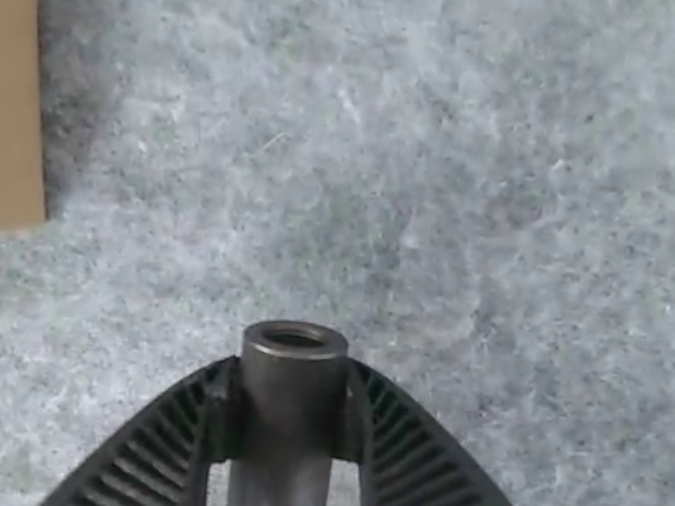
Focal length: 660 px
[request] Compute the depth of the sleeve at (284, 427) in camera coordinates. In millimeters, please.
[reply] The depth is 115 millimeters.
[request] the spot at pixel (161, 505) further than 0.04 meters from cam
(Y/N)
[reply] Y
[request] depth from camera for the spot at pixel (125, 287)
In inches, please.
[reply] Looks like 5.9 inches.
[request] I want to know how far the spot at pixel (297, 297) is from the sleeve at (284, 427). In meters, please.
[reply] It's about 0.041 meters.
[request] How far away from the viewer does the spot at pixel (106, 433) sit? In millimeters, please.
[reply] Maybe 151 millimeters.
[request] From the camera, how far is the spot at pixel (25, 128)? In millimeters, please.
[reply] 138 millimeters or so.
